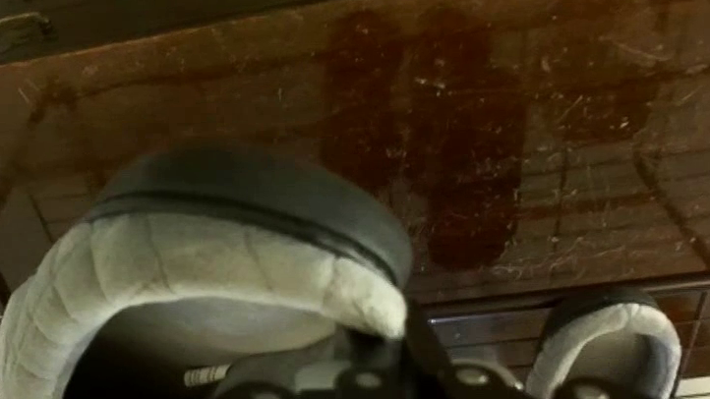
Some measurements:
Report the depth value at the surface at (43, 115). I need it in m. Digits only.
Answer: 0.56
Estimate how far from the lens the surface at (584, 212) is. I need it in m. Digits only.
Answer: 0.70
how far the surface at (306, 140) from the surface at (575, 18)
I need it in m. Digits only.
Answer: 0.22
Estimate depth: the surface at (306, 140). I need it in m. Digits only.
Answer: 0.61
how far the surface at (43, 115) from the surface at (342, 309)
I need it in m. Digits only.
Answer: 0.49
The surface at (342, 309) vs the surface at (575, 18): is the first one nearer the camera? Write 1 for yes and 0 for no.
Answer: 1
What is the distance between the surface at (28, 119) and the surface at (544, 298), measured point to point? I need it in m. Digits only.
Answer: 0.42
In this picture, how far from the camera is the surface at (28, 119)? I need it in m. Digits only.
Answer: 0.56
